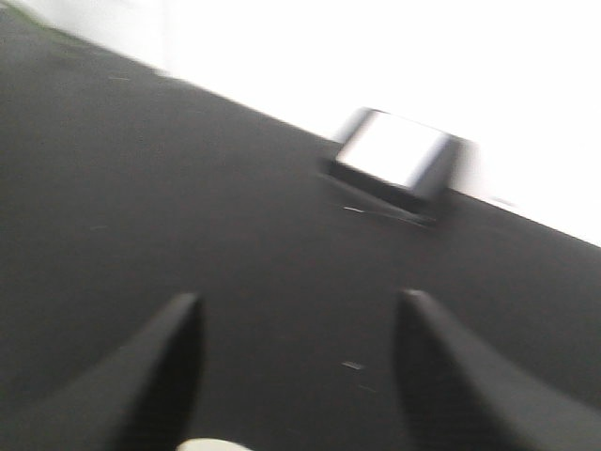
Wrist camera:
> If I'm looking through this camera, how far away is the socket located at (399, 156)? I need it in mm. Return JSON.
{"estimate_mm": 558}
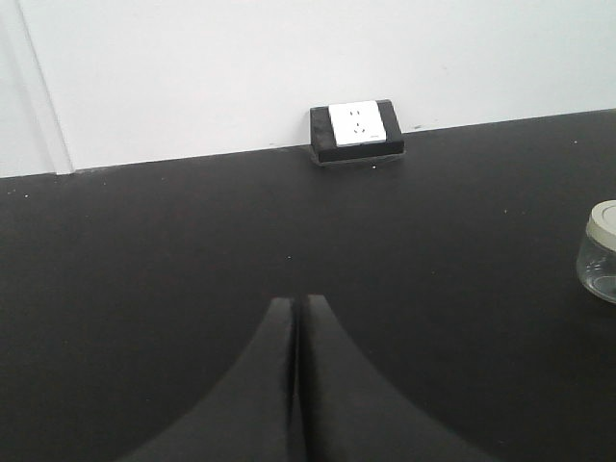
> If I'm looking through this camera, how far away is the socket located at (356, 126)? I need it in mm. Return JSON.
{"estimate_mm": 803}
